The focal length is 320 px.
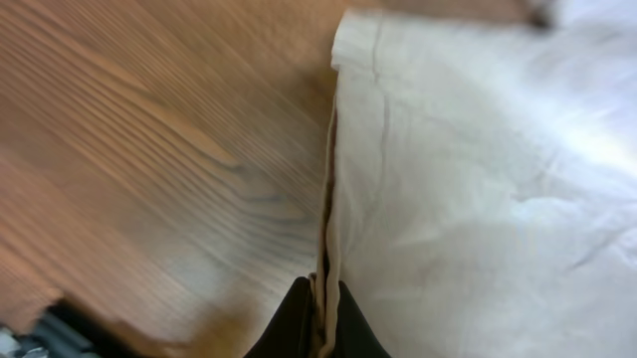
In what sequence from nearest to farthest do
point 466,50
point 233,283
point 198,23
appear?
1. point 466,50
2. point 198,23
3. point 233,283

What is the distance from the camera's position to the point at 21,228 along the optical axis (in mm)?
283

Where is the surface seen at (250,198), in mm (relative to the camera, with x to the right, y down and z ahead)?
(-57, 15, 267)

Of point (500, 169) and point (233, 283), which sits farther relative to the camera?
point (233, 283)

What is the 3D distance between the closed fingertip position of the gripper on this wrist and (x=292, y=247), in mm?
178

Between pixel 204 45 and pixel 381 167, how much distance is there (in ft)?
0.551

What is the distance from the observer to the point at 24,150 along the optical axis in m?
0.273

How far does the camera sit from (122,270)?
0.283 meters

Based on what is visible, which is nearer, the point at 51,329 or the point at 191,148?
the point at 191,148

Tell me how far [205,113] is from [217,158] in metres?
0.037

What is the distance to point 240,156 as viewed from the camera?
0.862 ft

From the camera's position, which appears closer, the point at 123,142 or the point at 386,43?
the point at 386,43

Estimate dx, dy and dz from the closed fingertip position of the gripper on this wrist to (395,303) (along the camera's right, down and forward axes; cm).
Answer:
(5.3, 5.2, 12.6)

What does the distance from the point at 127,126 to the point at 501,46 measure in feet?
0.945

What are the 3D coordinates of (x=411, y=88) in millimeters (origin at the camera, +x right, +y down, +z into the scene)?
(61, -61, 215)

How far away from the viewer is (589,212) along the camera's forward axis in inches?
8.68

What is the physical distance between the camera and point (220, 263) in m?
0.277

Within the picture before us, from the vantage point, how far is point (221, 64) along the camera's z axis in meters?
0.254

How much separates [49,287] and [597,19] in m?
0.490

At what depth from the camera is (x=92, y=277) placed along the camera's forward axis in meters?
0.286

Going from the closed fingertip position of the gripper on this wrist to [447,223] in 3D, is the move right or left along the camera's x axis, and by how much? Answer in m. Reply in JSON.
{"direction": "right", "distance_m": 0.088}

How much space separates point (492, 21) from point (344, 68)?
10.5 cm

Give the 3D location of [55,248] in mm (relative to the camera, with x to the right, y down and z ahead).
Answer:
(-235, 61, 284)

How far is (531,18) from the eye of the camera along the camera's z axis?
21.9 cm

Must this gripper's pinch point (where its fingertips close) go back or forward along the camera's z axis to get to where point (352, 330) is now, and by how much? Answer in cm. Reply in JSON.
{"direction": "back", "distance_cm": 3.2}

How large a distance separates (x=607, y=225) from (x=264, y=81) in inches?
10.58

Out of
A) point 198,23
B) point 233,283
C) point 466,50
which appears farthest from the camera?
point 233,283
